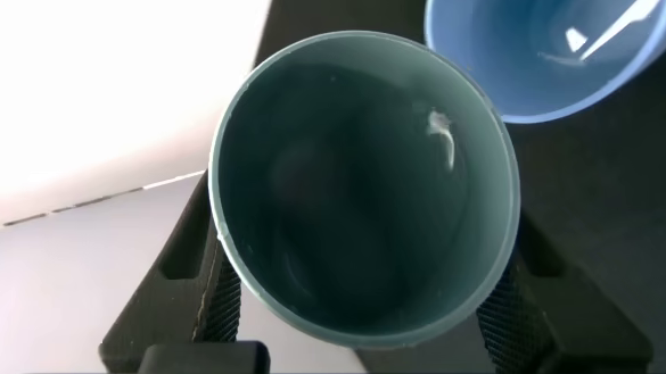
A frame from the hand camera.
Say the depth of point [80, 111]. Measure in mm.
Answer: 374
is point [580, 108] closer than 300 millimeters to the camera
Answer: Yep
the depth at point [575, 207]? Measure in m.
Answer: 0.227
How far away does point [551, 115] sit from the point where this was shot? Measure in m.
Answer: 0.134
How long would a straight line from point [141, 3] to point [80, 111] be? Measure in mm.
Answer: 140
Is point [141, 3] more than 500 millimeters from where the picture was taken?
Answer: Nope
